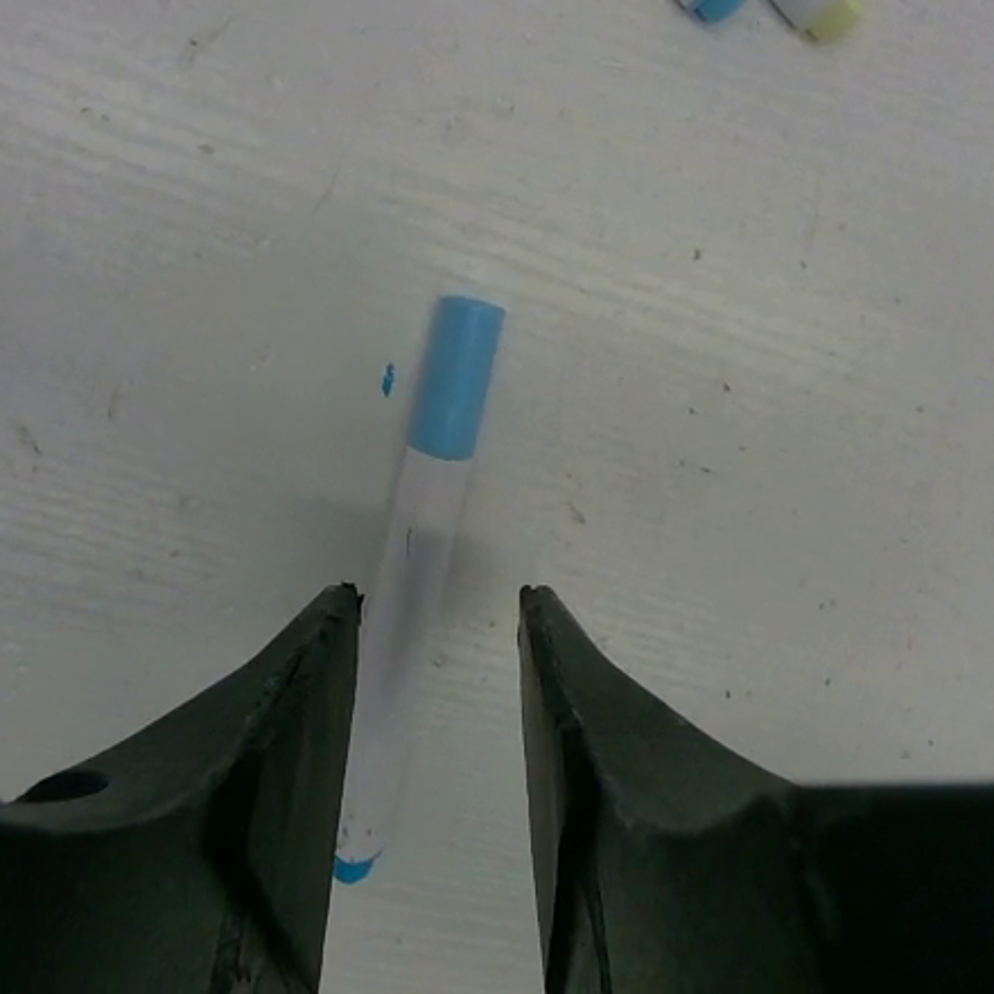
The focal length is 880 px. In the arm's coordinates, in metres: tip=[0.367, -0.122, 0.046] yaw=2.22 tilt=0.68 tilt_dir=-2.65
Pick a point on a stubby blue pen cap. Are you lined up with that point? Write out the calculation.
Stubby blue pen cap: pixel (468, 326)
Going straight down, the gripper lands at: (436, 550)
Offset right in the picture ~ 0.006 m
Offset up in the picture ~ 0.046 m
Picture right, in the arm's axes = (cos(yaw), sin(yaw)) = (cos(2.22), sin(2.22)) = (-0.605, 0.797)
Picture up, in the arm's axes = (-sin(yaw), cos(yaw)) = (-0.797, -0.605)
Move = offset right * picture right + offset up * picture up = 0.006 * (-0.605, 0.797) + 0.046 * (-0.797, -0.605) = (-0.040, -0.023) m
Target = tip + move = (0.367, -0.122) + (-0.040, -0.023) = (0.327, -0.145) m
Length of the move = sqrt((-0.040)**2 + (-0.023)**2) = 0.046 m
Lined up (within 0.02 m)? 0.046 >= 0.02, so no
